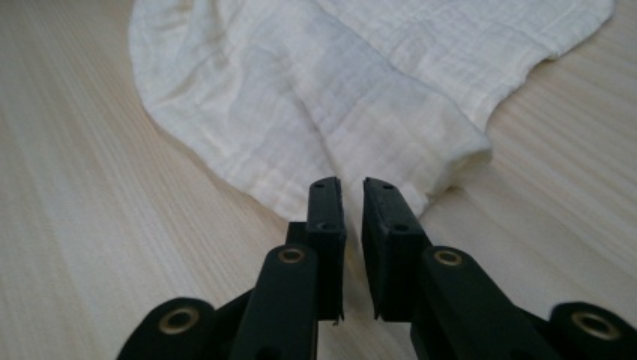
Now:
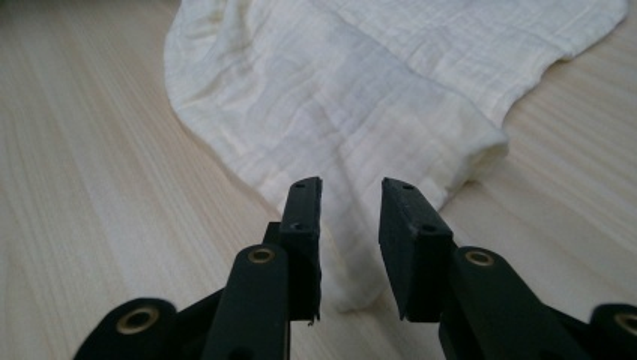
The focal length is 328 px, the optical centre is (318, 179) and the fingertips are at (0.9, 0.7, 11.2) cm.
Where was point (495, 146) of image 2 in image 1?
[478, 152]
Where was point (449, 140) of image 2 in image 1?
[432, 143]
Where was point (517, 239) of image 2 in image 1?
[498, 248]
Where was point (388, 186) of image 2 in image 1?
[368, 186]
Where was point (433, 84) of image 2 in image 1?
[415, 83]
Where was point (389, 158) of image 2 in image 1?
[369, 160]
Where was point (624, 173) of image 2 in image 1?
[606, 179]
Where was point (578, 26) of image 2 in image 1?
[564, 24]
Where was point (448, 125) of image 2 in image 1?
[430, 127]
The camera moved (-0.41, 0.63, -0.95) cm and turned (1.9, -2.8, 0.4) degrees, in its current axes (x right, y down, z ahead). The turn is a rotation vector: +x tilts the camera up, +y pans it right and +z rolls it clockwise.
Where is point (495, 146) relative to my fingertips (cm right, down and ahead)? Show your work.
Same point in image 1: (478, 152)
Lens distortion: small
With the camera's turn undone = (478, 152) rotated by (-1.9, 2.8, -0.4) degrees = (498, 161)
Shift in y = 161 − 146 = 15 px
Pixels from centre = 161 − 179 = -18 px
Depth = (focal length × move down − pixels from centre × move ahead) / shift = (328 × 0.63 − (-18) × (-0.95)) / 15 = (206.64 − 17.1) / 15 = 189.54 / 15 = 12.6 cm
Right of the camera = (x − centre x) × depth / focal length = (495 − 318) × 12.6 / 328 = 6.8 cm
Down from the camera = (y − centre y) × depth / focal length = (146 − 179) × 12.6 / 328 = -1.3 cm
From the fingertips = (right, down, depth) − fingertips = (6.8, -1.3, 12.6) − (0.9, 0.7, 11.2) = (5.9, -2.0, 1.4) cm
Would closing now pinch that exact spot? no
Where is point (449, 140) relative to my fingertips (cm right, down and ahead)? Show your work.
Same point in image 1: (432, 143)
Lens distortion: small
With the camera's turn undone = (432, 143) rotated by (-1.9, 2.8, -0.4) degrees = (450, 153)
Shift in y = 153 − 140 = 13 px
Pixels from centre = 153 − 179 = -26 px
Depth = (focal length × move down − pixels from centre × move ahead) / shift = (328 × 0.63 − (-26) × (-0.95)) / 13 = (206.64 − 24.7) / 13 = 181.94 / 13 = 14.0 cm
Right of the camera = (x − centre x) × depth / focal length = (449 − 318) × 14.0 / 328 = 5.6 cm
Down from the camera = (y − centre y) × depth / focal length = (140 − 179) × 14.0 / 328 = -1.7 cm
From the fingertips = (right, down, depth) − fingertips = (5.6, -1.7, 14.0) − (0.9, 0.7, 11.2) = (4.7, -2.4, 2.8) cm
Would closing now pinch that exact spot? no
